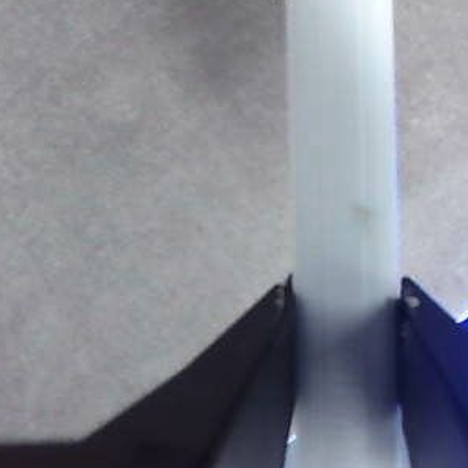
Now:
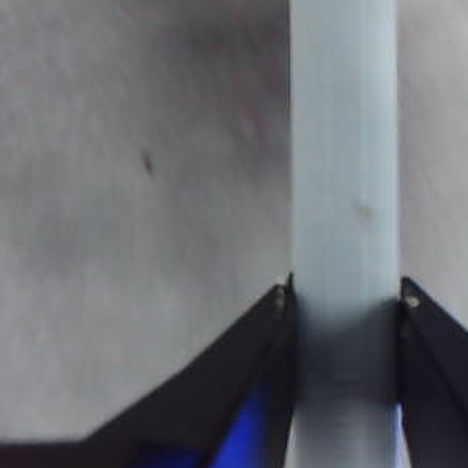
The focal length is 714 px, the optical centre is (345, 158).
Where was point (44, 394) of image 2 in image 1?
[219, 202]
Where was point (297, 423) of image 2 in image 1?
moved
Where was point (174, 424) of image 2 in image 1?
on the gripper
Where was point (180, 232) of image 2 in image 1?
hidden
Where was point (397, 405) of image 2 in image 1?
on the gripper
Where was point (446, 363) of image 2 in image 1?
on the gripper
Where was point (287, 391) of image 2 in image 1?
on the gripper
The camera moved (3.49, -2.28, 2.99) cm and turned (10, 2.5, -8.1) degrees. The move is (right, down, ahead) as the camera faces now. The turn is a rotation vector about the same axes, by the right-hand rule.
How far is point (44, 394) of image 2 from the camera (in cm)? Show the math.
In image 1: (219, 202)
Lens distortion: small
With the camera's turn undone = (219, 202) rotated by (-10, -2.5, 8.1) degrees = (169, 309)
Shift in x = 169 − 44 = 125 px
Pixels from centre = 169 − 345 = -176 px
Depth = (focal length × move right − pixels from centre × move ahead) ÷ shift = (714 × 3.49 − (-176) × 2.99) ÷ 125 = (2491.86 − (-526.24)) ÷ 125 = 3018.1 ÷ 125 = 24.1 cm
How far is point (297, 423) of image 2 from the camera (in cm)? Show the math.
In image 1: it moved, so can't triangulate
Estimated depth ≈ 11.5 cm
